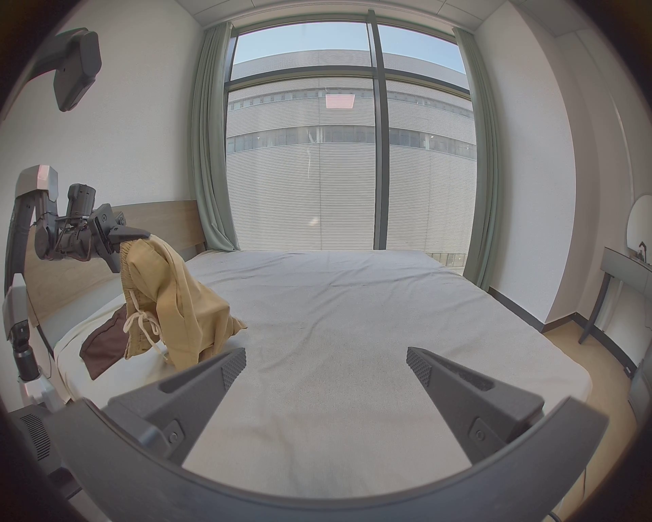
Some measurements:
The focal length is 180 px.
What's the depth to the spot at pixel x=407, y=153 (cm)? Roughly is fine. ~126 cm
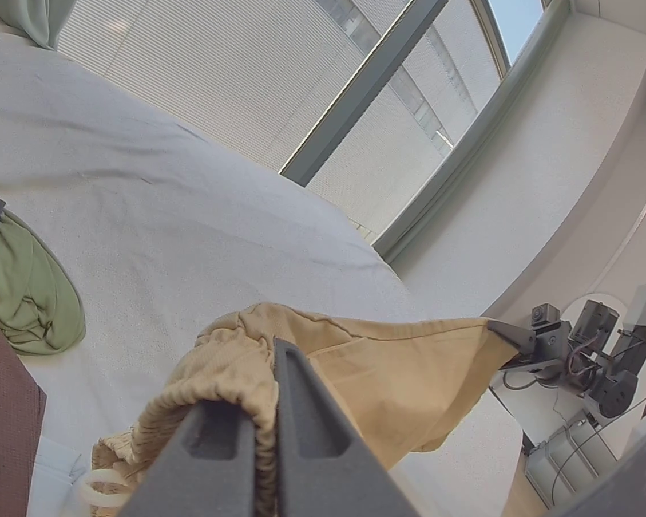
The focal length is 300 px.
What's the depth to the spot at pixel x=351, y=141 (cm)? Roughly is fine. ~159 cm
